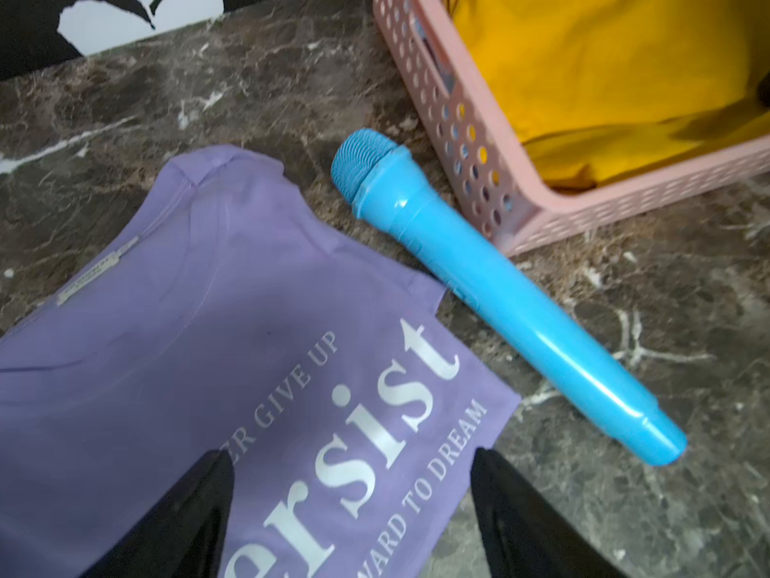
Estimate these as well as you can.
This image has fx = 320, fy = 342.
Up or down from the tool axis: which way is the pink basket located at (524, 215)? Up.
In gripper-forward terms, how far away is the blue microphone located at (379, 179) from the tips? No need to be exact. 13 centimeters.
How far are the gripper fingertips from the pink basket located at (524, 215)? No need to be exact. 13 centimeters.
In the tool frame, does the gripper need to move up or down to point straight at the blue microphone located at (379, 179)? Up.
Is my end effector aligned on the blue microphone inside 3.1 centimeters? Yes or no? No.
